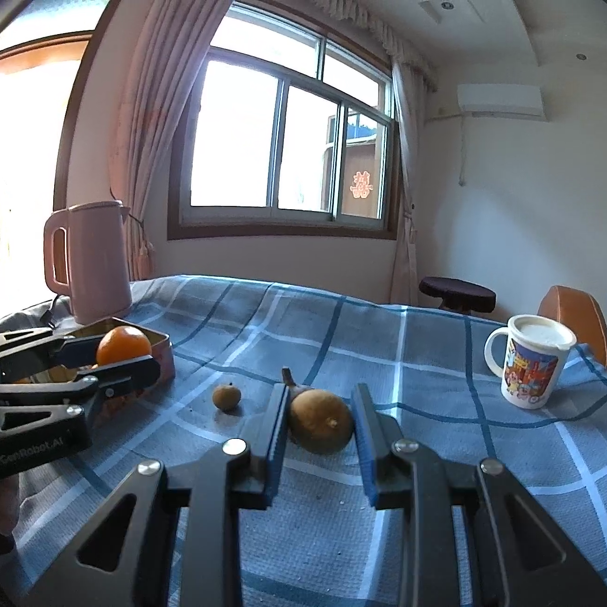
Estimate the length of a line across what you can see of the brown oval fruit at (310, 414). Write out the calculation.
Physical size: about 2.4 cm
Edge pixels: (295, 443), (324, 389)
Size in pixels = sqrt((324 - 295)^2 + (443 - 389)^2) = 61 px
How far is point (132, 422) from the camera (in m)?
0.215
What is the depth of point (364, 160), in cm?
202.7
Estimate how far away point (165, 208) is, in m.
1.064
